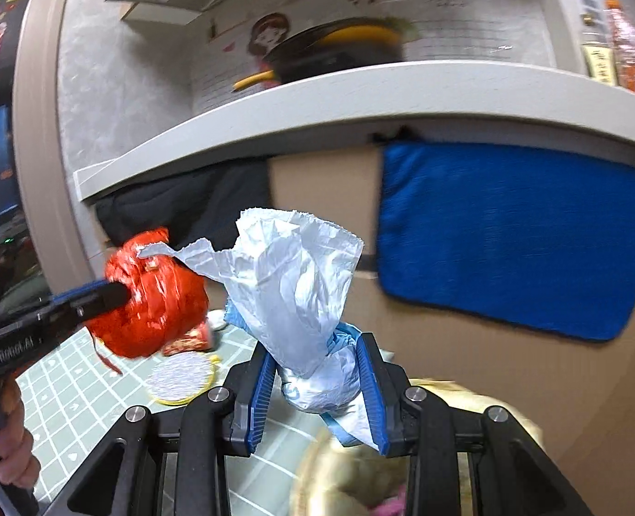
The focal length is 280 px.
Need the closer of the surface at x=468, y=347 and the yellowish bag near x=355, y=494 to the camera.
a. the surface at x=468, y=347
b. the yellowish bag near x=355, y=494
b
Is it the case that the surface at x=106, y=161 is closer to the camera than the surface at x=269, y=362?
a. No
b. Yes
a
Can you tell how far the surface at x=362, y=308 is from the camera?
a. 37 cm
b. 255 cm
c. 71 cm
d. 134 cm
a
Give the depth of the surface at x=111, y=141 relative to the camera.
a. 76 cm
b. 24 cm
c. 36 cm
d. 52 cm
a
Is it the case that the surface at x=113, y=335 lies farther from the camera than the surface at x=200, y=221?
a. Yes
b. No
b
Straight-line distance, the surface at x=111, y=141 to the yellowish bag near x=355, y=494?
a. 78 cm
b. 116 cm
b
